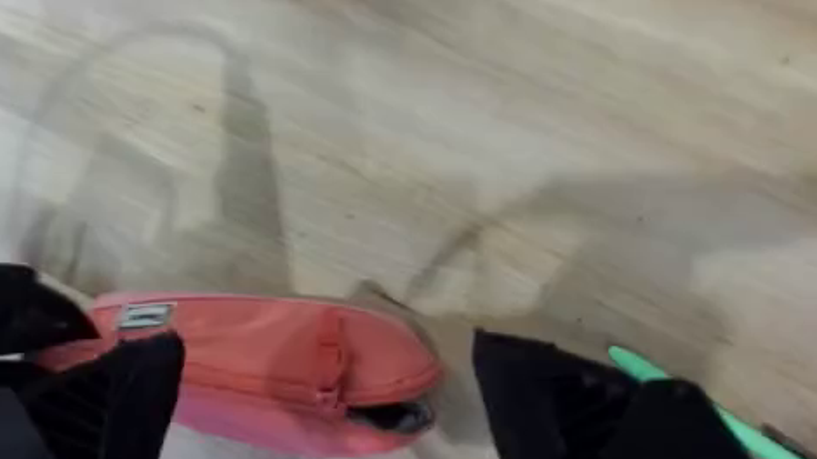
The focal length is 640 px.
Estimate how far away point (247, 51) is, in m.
0.392
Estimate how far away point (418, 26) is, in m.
0.362
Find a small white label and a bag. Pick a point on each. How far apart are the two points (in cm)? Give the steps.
Small white label: at (139, 317), depth ≈ 36.5 cm
Bag: at (310, 372), depth ≈ 30.5 cm
Gap in the image plane ≈ 10.2 cm
Depth gap = 36.5 − 30.5 = 6.0 cm
Straight-line distance = √(gap in the image plane² + depth gap²) = √(10.2² + 6.0²) = 11.8 cm
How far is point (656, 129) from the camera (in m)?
0.331
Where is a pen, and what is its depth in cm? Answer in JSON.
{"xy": [770, 444], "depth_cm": 31.6}
